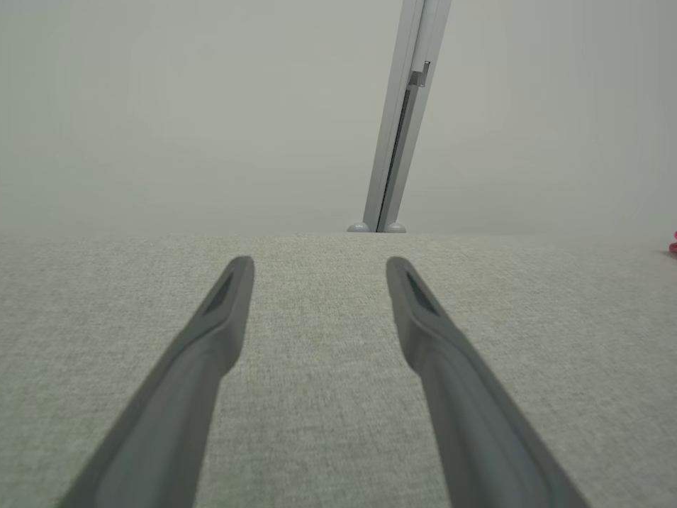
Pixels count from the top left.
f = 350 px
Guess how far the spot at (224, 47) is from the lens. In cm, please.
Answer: 43.9
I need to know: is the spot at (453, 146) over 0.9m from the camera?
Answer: No
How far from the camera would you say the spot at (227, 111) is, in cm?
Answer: 47.9
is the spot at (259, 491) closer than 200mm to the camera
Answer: Yes
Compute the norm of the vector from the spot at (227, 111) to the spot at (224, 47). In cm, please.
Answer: 8.0
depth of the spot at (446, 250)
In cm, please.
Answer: 28.5
